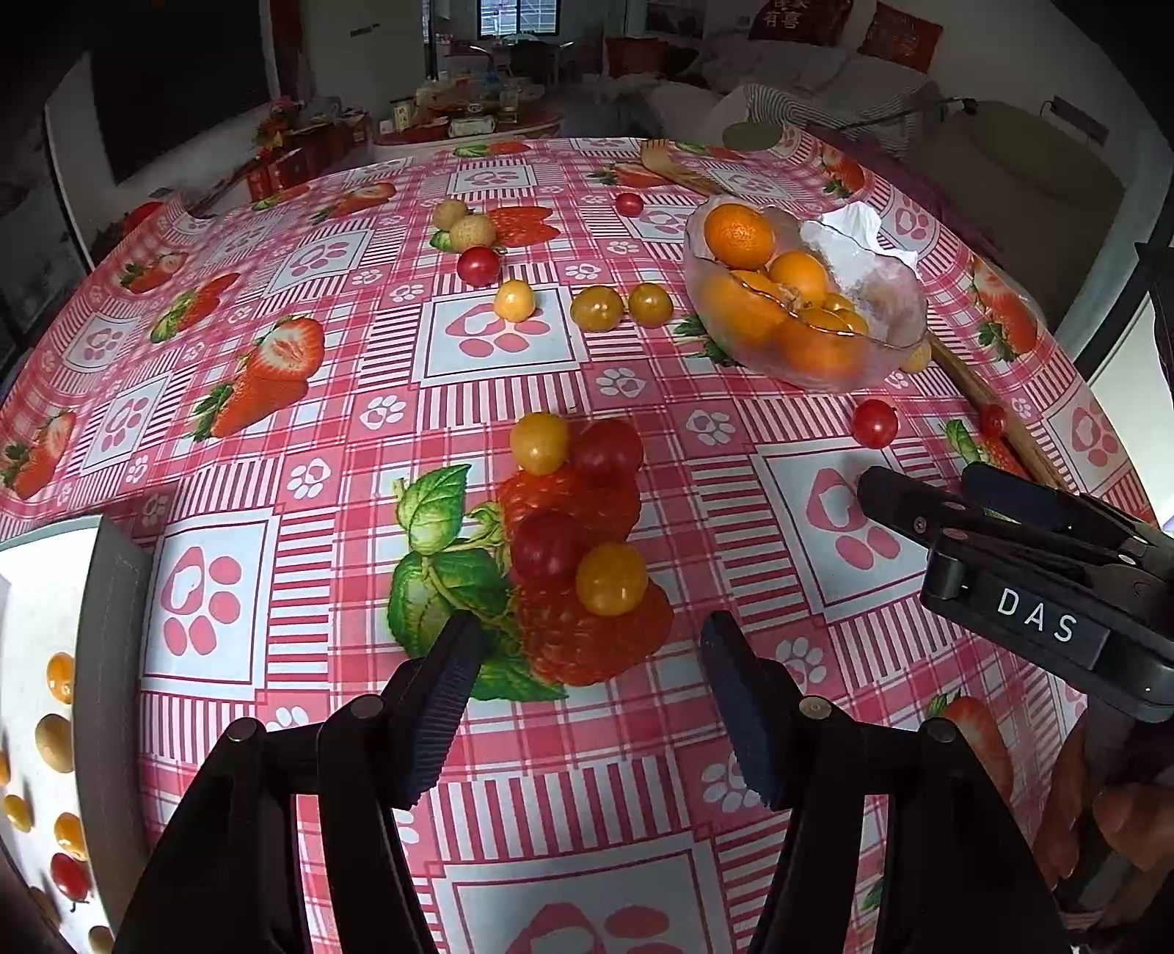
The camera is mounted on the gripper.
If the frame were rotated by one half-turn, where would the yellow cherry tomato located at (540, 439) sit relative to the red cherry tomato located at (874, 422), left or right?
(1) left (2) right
2
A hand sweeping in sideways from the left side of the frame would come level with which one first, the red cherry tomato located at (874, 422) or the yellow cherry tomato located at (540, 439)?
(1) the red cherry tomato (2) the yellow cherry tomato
2
